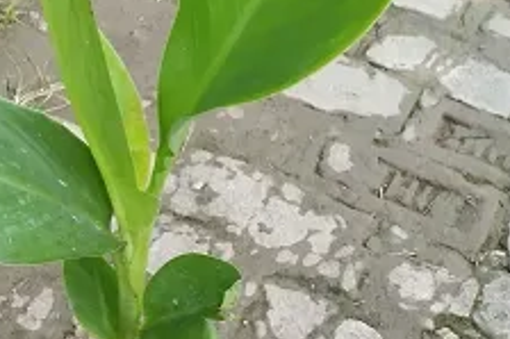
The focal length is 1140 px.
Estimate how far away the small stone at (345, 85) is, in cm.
239.1
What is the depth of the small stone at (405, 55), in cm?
249.0
